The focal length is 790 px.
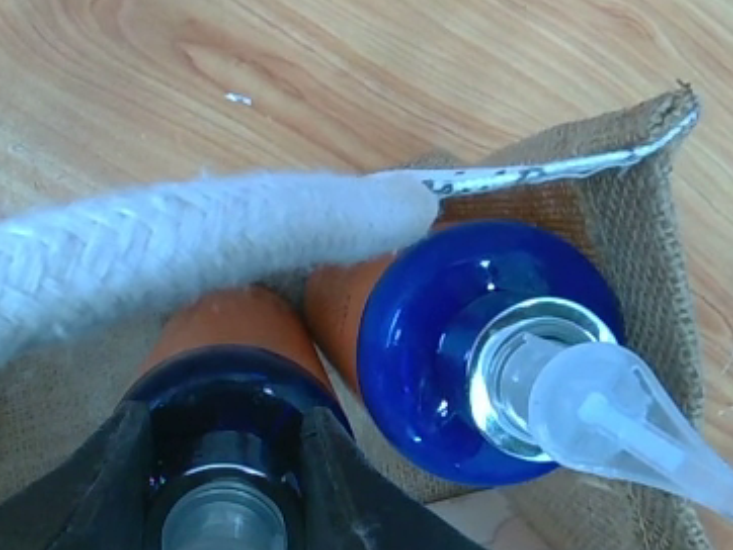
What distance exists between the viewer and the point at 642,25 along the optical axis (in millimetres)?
310

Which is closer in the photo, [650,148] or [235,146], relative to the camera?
[650,148]

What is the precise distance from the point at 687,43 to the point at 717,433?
5.92 inches

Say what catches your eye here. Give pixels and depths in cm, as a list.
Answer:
- blue pump [495, 348]: 13.7 cm

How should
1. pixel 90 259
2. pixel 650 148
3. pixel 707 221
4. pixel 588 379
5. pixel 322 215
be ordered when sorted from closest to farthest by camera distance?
pixel 90 259 → pixel 322 215 → pixel 588 379 → pixel 650 148 → pixel 707 221

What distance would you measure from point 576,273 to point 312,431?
0.065 m

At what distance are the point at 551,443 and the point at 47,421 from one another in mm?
216

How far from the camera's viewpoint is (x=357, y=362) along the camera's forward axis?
0.166 metres

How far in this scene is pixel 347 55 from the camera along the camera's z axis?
292 millimetres

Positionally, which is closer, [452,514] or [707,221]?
[452,514]

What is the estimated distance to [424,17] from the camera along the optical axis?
296 millimetres

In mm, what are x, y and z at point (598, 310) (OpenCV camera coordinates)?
(44, 7, 160)

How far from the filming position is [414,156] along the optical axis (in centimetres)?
29.8

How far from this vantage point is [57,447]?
27.9cm

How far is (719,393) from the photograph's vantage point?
0.325 metres

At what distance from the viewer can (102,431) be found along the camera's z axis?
0.402 feet

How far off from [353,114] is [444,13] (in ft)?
0.161

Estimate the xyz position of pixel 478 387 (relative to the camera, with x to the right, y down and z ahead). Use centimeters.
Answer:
(1.9, 1.9, 13.7)
